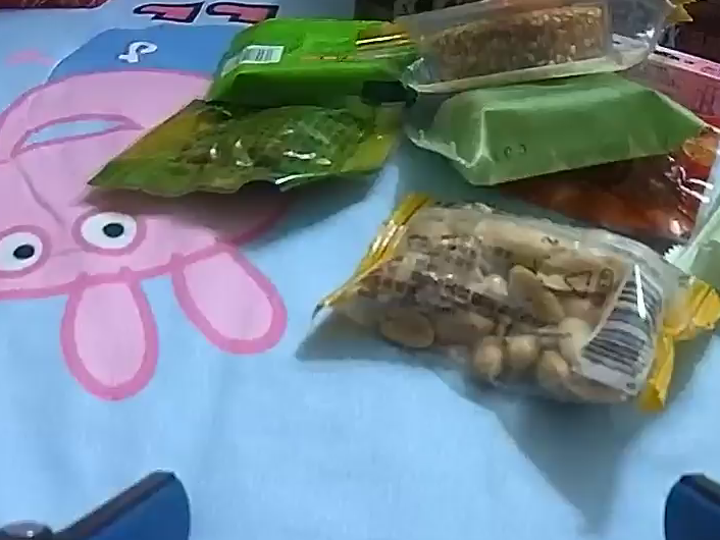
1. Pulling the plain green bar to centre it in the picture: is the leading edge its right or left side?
Left
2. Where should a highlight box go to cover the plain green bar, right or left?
Right
